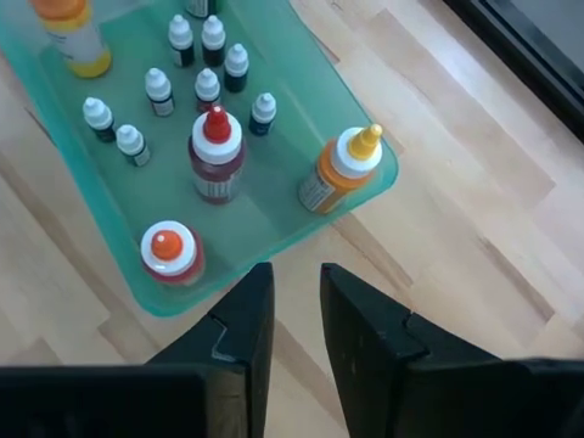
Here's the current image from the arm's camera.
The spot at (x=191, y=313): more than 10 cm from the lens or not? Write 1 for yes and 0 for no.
1
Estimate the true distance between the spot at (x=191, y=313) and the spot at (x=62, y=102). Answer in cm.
about 19.2 cm
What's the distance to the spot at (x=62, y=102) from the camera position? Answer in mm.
about 299 mm
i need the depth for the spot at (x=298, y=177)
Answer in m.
about 0.321 m
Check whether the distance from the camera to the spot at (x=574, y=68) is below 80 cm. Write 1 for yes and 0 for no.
1
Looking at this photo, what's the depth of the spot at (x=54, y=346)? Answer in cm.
about 26.2 cm
